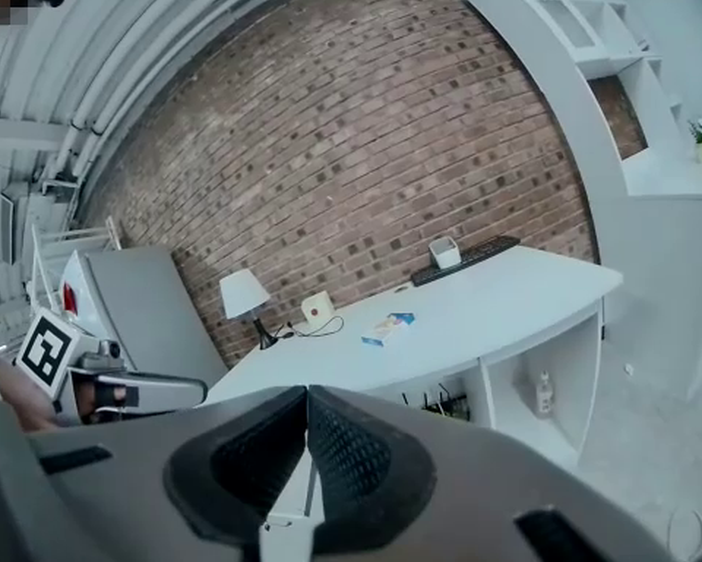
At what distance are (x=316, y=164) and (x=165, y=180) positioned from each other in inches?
39.22

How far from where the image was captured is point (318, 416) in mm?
97

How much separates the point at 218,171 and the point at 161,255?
0.591 metres

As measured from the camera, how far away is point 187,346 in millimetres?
969

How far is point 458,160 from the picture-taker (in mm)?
853

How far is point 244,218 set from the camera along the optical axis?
40.04 inches

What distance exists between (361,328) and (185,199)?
4.014ft

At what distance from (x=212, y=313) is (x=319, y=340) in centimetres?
83.3

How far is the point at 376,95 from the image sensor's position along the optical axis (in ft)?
2.683

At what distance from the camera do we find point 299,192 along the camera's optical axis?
0.960 metres

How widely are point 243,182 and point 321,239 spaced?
19.81 inches

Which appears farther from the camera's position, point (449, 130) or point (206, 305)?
point (206, 305)

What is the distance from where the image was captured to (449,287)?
716 mm

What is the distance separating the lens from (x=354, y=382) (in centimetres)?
44.8

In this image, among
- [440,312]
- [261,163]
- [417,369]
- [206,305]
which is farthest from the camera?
[206,305]

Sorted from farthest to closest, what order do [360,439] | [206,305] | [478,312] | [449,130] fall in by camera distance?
[206,305] > [449,130] > [478,312] > [360,439]

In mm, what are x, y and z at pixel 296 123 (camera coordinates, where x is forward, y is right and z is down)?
(880, -232, -739)

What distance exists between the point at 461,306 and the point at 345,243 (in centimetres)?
58.0

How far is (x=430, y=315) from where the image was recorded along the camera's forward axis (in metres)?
0.598

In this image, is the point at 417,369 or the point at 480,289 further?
the point at 480,289

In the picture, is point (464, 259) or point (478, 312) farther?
point (464, 259)

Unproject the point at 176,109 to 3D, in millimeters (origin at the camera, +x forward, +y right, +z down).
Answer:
(889, -1035, -1091)

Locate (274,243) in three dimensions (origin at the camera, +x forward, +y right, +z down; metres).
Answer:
(1.032, -0.375, -0.186)
